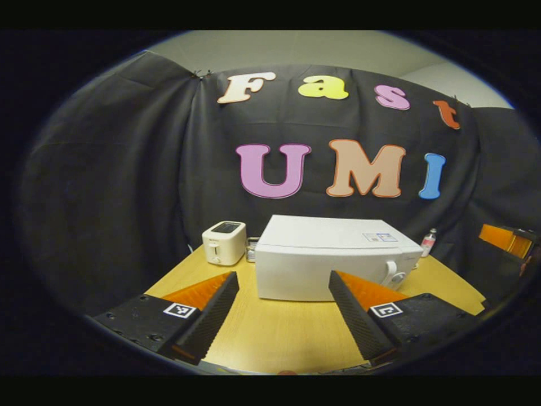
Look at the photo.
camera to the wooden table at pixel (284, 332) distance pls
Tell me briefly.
The wooden table at pixel (284, 332) lies at roughly 31.5 cm from the camera.

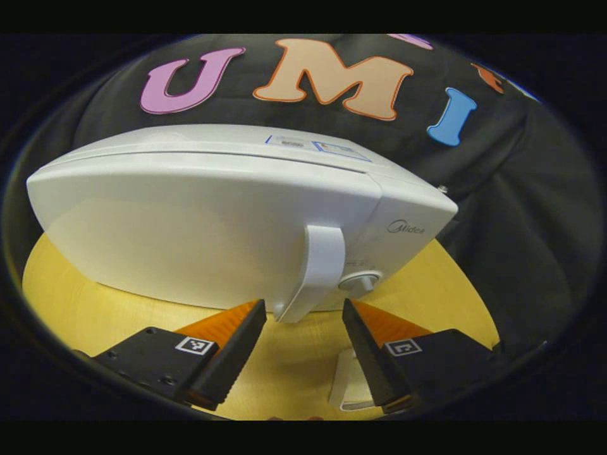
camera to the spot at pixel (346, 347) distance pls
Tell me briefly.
The spot at pixel (346, 347) lies at roughly 22.3 cm from the camera.

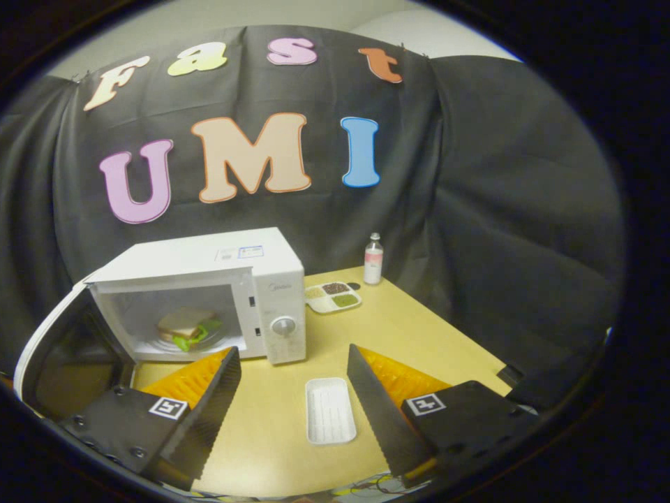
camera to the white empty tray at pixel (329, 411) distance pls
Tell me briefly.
The white empty tray at pixel (329, 411) lies at roughly 28.1 cm from the camera.

